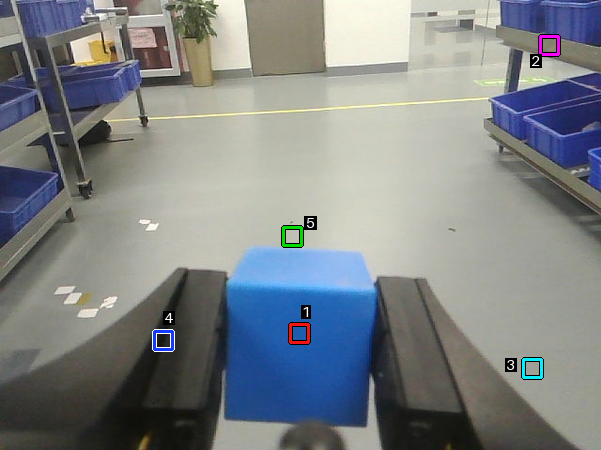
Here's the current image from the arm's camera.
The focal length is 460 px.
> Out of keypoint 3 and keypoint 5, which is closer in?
keypoint 3
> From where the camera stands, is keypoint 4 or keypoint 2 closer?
keypoint 4
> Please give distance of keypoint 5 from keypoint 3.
about 1.06 m
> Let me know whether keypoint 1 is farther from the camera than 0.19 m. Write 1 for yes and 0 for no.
0
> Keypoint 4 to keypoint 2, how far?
about 2.40 m
